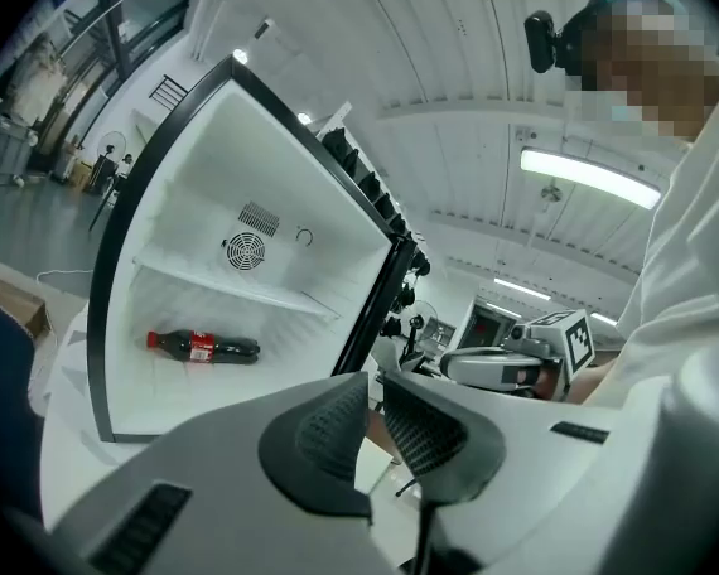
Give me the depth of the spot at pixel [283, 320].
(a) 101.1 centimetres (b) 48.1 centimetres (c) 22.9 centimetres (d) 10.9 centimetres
(b)
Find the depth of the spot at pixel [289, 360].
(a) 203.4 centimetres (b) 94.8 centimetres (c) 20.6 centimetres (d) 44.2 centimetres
(d)
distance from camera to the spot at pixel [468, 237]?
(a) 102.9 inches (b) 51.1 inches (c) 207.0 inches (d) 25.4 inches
(a)
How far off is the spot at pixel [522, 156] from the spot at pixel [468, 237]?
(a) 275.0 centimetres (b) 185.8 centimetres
(b)
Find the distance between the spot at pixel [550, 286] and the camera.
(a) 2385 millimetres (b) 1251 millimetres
(a)
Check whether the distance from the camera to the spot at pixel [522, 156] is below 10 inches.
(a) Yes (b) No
(b)
